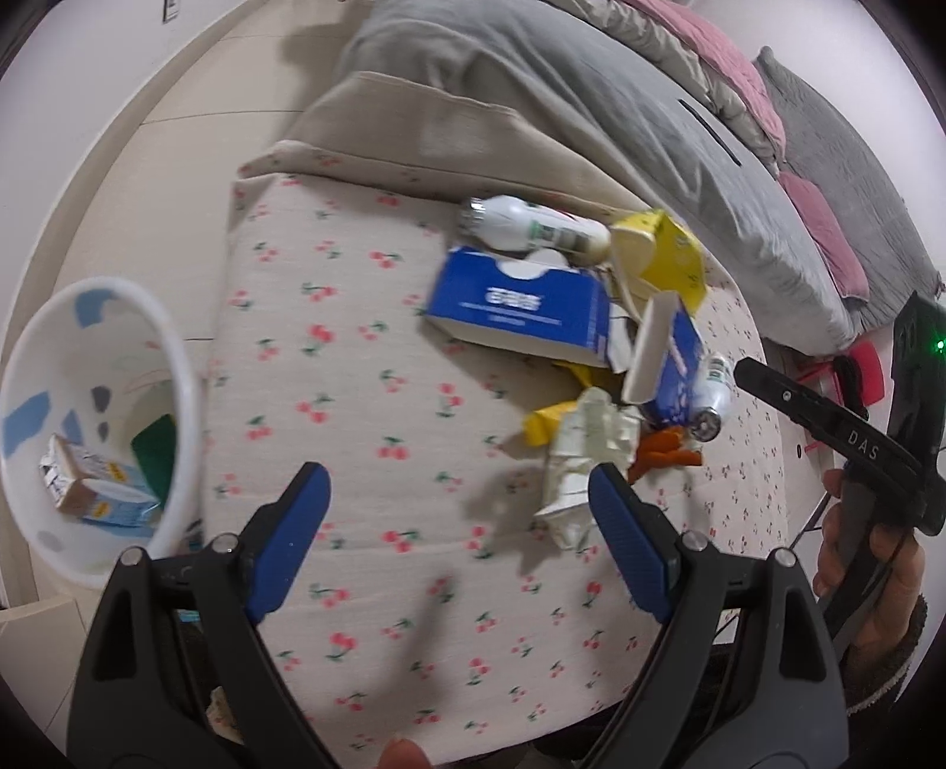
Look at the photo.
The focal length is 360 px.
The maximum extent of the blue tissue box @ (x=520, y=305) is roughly 10.1 cm.
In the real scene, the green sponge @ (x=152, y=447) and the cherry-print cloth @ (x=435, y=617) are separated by 28.3 cm, point to point.
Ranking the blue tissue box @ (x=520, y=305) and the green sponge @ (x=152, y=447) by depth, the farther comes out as the green sponge.
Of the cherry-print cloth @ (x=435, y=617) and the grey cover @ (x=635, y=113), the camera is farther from the grey cover.
